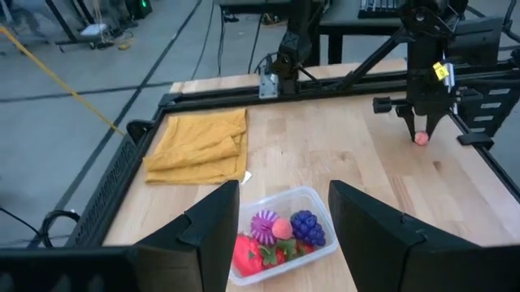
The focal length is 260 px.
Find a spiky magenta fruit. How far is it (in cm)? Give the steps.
Position in the image: (262, 221)
Endpoints: (261, 244), (266, 210)
Span in pixels = √((266 − 261)² + (244 − 210)²) = 34 px
True span ≈ 5.5 cm
Depth = focal length × true span / span in pixels = 260 × 5.5 / 34 = 42.1 cm
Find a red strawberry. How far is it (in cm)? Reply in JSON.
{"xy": [248, 260], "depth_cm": 38.2}
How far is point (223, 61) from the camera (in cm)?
291.3
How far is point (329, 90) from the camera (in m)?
0.711
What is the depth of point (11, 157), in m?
2.196
